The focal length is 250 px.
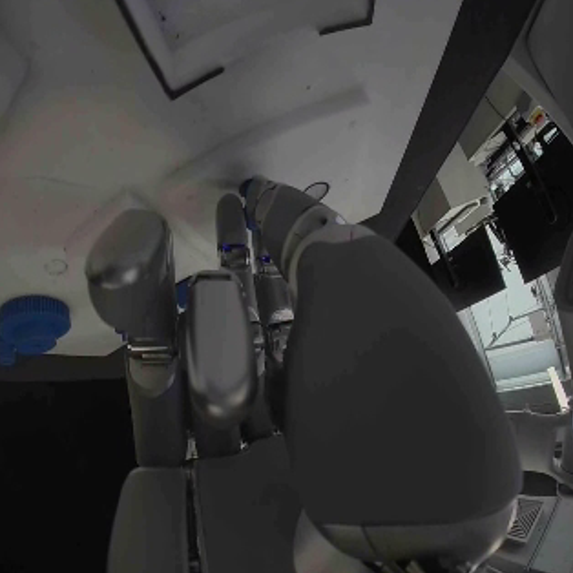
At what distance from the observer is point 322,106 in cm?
10.7

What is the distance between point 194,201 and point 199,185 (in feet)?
0.037

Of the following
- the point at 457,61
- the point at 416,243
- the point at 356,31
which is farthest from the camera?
the point at 416,243

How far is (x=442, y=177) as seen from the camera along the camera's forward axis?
1.168 metres

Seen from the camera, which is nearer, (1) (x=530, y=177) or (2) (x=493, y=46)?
(2) (x=493, y=46)

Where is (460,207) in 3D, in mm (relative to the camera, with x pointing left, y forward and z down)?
(-1058, 1227, -398)

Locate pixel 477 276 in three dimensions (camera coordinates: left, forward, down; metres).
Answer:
(-1.223, 1.272, -0.053)

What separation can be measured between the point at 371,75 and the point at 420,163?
139 mm

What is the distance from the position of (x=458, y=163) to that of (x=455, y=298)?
0.734m

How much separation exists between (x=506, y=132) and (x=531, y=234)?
0.384 metres

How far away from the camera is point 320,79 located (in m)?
0.095

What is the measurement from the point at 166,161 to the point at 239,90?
43 mm

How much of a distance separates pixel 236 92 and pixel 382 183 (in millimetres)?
163

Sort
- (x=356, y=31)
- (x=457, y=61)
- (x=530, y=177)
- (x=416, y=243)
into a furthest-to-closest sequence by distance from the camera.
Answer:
(x=416, y=243) → (x=530, y=177) → (x=457, y=61) → (x=356, y=31)

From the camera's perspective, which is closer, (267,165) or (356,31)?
(356,31)

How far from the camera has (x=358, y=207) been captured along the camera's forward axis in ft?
0.760

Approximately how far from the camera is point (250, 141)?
108 millimetres

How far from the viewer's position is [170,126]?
3.50 inches

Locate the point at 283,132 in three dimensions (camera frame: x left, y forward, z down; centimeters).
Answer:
(0.2, 10.9, -5.9)

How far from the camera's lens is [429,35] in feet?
0.274

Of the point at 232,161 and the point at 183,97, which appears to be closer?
the point at 183,97

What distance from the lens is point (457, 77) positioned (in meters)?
0.114

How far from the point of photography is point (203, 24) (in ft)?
0.157
